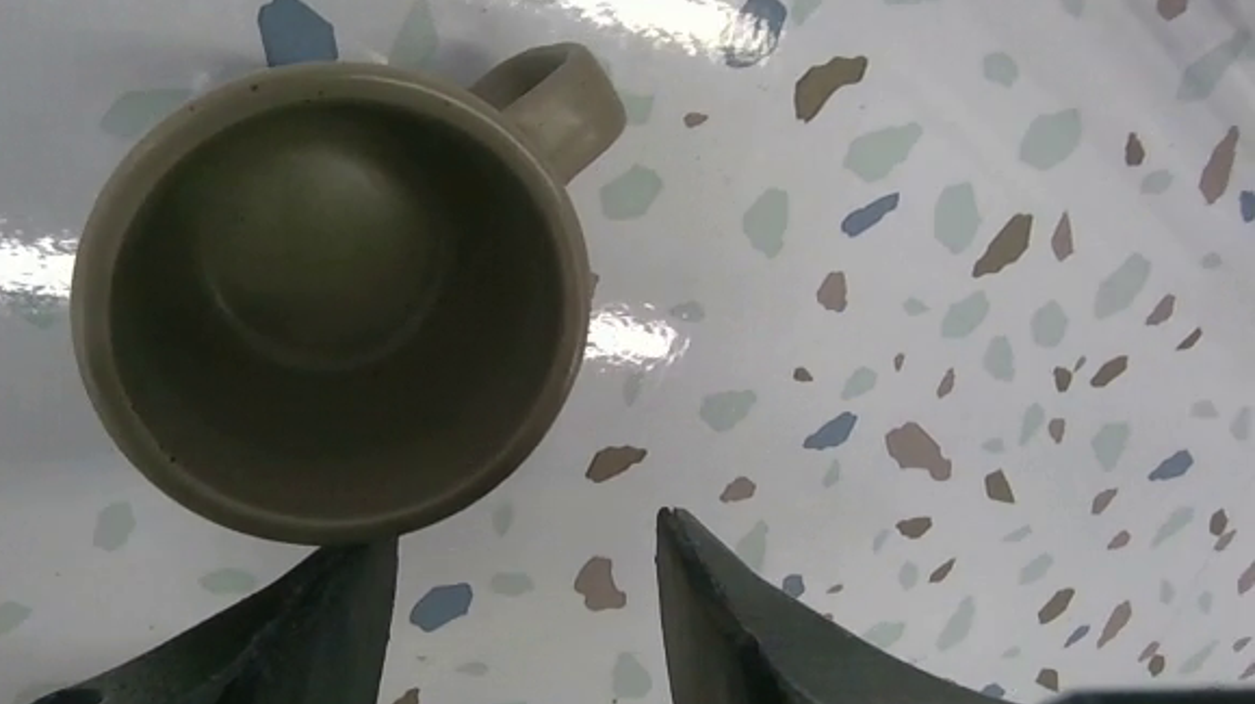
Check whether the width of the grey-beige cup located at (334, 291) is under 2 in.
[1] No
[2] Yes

[1]

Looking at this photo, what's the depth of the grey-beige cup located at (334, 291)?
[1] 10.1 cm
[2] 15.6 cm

[2]

